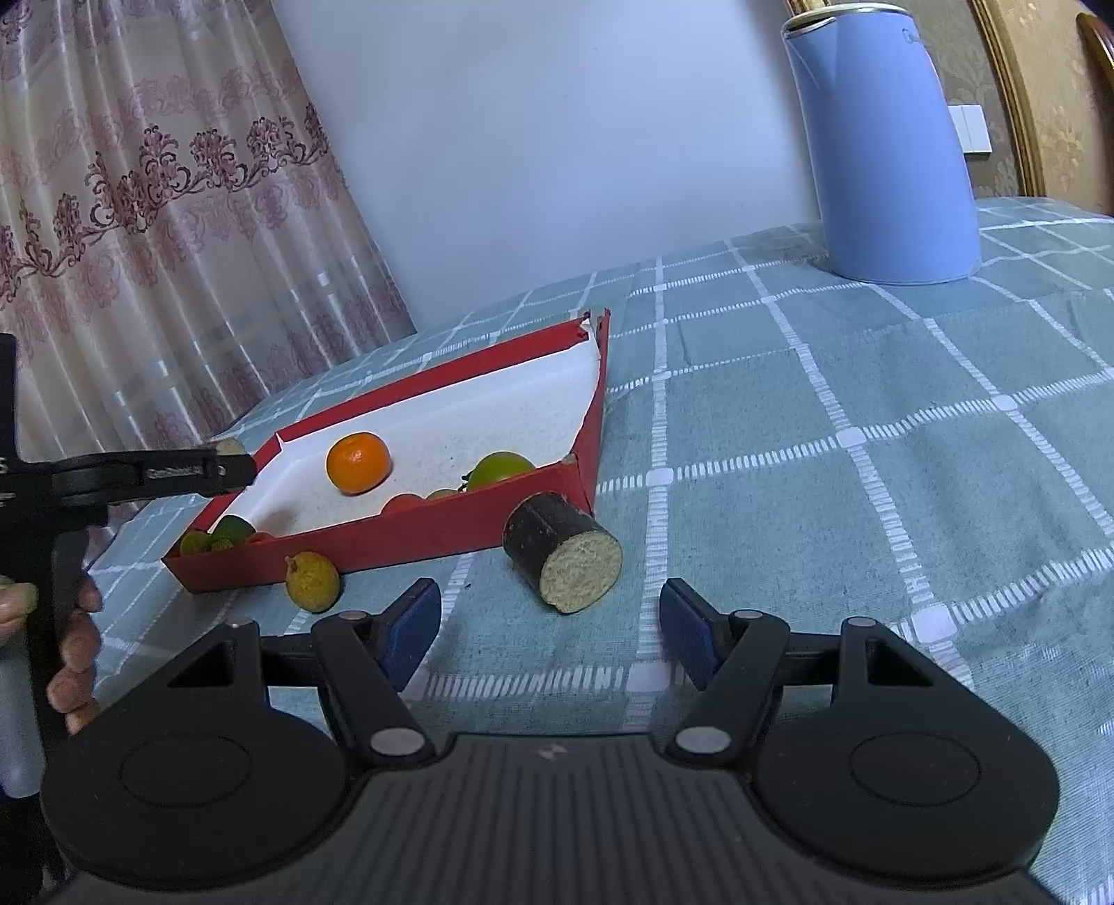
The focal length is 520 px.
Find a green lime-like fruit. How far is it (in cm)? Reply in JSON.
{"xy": [496, 466], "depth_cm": 23.0}
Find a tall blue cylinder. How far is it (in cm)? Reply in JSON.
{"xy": [895, 199], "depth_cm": 28.5}
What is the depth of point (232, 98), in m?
0.946
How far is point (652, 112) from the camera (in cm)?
86.7
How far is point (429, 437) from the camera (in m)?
0.368
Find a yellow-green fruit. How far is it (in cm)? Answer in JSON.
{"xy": [311, 576], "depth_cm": 23.1}
